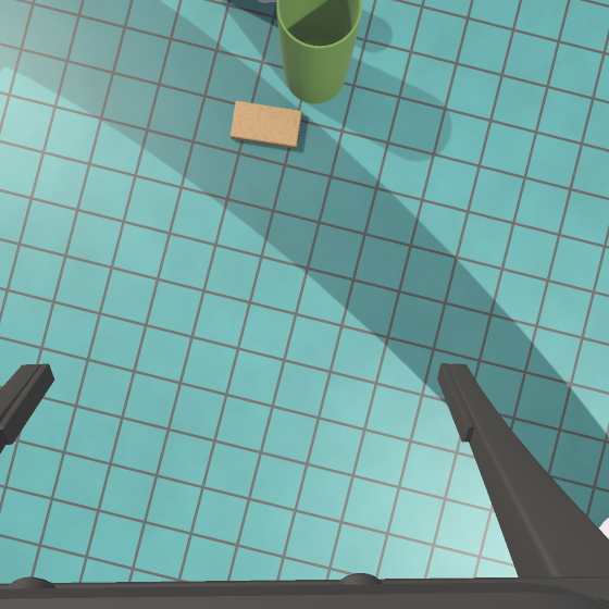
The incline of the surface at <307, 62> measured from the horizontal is 89°.
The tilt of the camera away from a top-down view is 1°.
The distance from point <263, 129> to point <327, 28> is 9.1 cm.
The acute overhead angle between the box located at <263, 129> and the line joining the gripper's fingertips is 9°.
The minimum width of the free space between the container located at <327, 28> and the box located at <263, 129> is 1.0 cm.
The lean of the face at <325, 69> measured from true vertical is 1°.
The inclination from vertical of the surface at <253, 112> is 90°.
